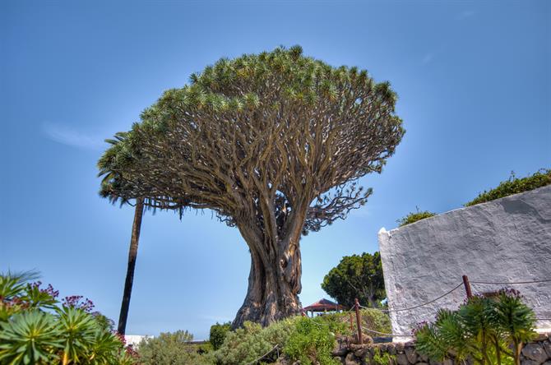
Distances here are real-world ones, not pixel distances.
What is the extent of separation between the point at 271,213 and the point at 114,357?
13.1 m

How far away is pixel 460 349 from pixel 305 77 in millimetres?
12944

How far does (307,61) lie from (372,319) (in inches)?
446

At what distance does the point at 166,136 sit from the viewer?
1703 centimetres

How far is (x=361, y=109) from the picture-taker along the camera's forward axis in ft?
62.0

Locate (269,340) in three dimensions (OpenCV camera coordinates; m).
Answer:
(-0.20, 5.15, 12.41)

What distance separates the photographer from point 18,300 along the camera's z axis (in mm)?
4801

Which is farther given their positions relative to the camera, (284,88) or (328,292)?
(328,292)

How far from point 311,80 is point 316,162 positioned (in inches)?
164

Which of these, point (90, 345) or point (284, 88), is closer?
point (90, 345)

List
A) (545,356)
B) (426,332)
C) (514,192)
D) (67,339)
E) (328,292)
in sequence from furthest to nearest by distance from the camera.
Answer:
(328,292) > (514,192) > (545,356) > (426,332) > (67,339)

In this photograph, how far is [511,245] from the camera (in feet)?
28.0

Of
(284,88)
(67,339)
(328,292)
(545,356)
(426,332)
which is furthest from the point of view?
(328,292)

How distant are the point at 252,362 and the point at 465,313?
7904 mm

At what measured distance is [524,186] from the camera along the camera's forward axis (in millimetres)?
10508

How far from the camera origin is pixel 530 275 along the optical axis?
26.7 feet

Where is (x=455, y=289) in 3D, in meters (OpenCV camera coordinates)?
(4.33, 2.58, 9.19)

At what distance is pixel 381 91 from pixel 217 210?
10.4m

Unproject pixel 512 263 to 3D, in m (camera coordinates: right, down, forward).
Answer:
(5.23, 1.78, 8.41)

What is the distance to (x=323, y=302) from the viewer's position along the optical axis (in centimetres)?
3800

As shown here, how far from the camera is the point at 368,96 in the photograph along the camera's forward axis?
18.8 meters

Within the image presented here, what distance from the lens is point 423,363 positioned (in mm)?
8578

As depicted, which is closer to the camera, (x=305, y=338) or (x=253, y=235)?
(x=305, y=338)
